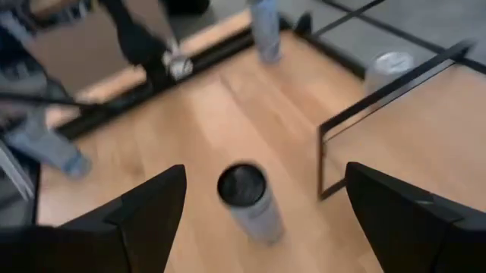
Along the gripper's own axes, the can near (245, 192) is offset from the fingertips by 6 millimetres left, 90 millimetres down and 122 millimetres forward.
